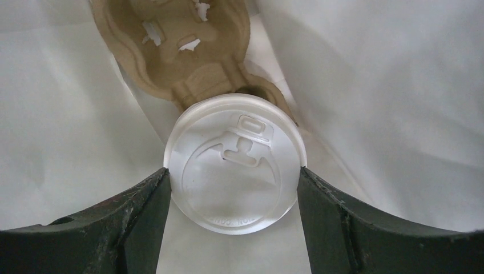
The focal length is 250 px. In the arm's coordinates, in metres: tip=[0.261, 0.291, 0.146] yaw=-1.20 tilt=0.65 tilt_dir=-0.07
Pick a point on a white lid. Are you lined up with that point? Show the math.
White lid: pixel (234, 165)
Spot straight below the gripper: (235, 172)
Gap right in the picture ~ -0.003 m
Gap up in the picture ~ 0.008 m
Picture right, in the arm's axes = (cos(yaw), sin(yaw)) = (cos(-1.20), sin(-1.20)) = (0.362, -0.932)
Picture up, in the arm's axes = (-sin(yaw), cos(yaw)) = (0.932, 0.362)
Move = gap right * picture right + gap up * picture up = -0.003 * (0.362, -0.932) + 0.008 * (0.932, 0.362) = (0.006, 0.006) m
Goal = tip + move = (0.261, 0.291) + (0.006, 0.006) = (0.267, 0.297) m
Length of the move = sqrt(0.006**2 + 0.006**2) = 0.008 m
Lined up (within 0.02 m)? 0.008 < 0.02, so yes
